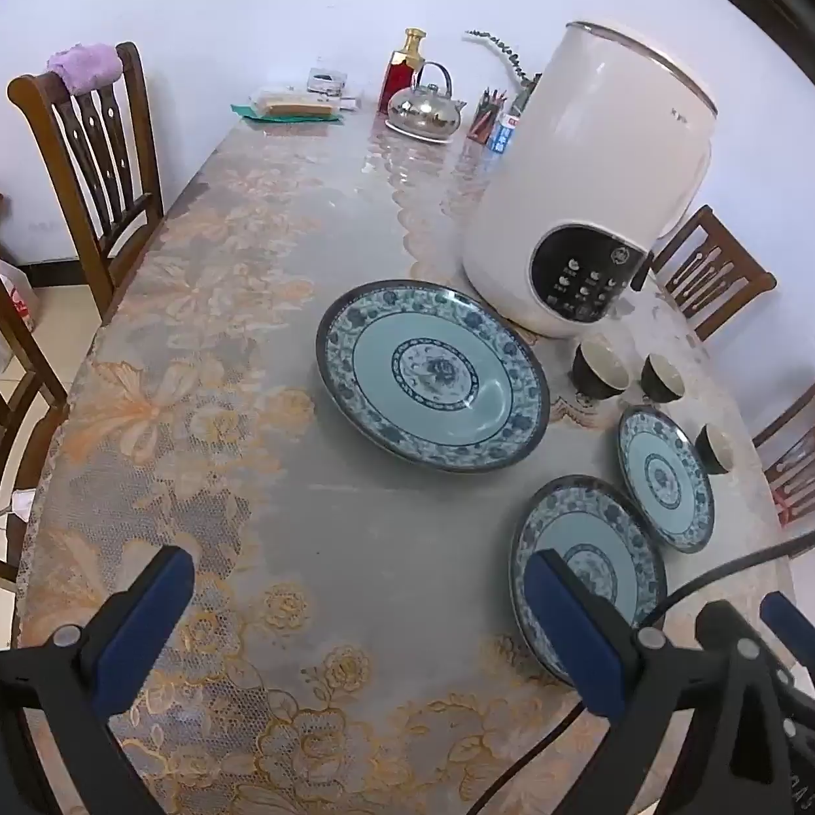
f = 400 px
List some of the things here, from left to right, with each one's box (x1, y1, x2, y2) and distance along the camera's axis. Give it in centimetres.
- blue floral plate: [316, 280, 549, 472], 28.3 cm
- silver metal kettle: [386, 61, 466, 142], 58.1 cm
- blue floral plate: [509, 476, 667, 685], 24.3 cm
- small black cup: [571, 340, 630, 400], 28.6 cm
- blue floral plate: [617, 406, 715, 553], 28.9 cm
- small black cup: [640, 353, 685, 404], 31.7 cm

